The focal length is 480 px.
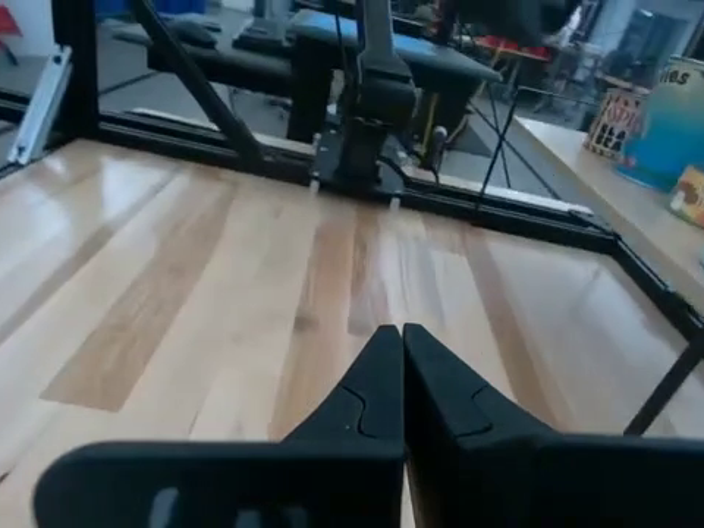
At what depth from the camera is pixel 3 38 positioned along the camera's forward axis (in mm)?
2966

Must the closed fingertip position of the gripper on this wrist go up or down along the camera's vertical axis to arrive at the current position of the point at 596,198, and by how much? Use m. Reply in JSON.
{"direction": "up", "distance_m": 0.068}

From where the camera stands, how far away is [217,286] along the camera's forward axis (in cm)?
40.0

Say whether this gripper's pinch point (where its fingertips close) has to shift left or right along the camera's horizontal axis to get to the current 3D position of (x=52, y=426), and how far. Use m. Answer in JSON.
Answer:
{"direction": "left", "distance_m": 0.175}

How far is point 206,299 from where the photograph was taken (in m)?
0.382

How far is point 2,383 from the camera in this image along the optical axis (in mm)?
275

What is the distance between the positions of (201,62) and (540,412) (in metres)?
0.915

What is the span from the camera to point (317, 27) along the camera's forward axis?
0.886 m

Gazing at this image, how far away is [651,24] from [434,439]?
15.629 ft

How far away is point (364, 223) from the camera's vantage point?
22.46 inches

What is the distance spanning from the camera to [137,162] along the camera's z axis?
22.91 inches

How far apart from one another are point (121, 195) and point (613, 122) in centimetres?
50.7

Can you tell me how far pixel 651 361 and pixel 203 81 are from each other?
57.5 cm

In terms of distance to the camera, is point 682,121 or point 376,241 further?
point 376,241

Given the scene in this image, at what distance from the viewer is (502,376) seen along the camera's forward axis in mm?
379

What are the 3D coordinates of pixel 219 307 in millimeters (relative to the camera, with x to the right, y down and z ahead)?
(-105, 34, 378)

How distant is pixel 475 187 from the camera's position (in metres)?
0.710

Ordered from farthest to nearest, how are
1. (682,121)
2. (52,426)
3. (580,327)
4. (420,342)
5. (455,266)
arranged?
(455,266)
(580,327)
(682,121)
(52,426)
(420,342)

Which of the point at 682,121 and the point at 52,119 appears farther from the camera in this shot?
the point at 52,119

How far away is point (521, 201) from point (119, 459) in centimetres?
72.1

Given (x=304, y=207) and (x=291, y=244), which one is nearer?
(x=291, y=244)

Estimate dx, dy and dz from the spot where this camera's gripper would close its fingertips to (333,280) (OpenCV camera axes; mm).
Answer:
(-27, -3, 337)

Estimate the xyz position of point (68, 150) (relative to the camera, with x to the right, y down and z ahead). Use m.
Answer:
(-0.344, -0.137, 0.573)

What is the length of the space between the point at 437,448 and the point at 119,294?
0.351 m

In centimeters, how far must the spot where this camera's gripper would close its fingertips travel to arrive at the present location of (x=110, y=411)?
23.4

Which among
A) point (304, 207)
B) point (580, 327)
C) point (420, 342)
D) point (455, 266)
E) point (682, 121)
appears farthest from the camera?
point (304, 207)

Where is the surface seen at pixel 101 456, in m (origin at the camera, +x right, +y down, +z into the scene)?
(-0.018, 0.014, 0.035)
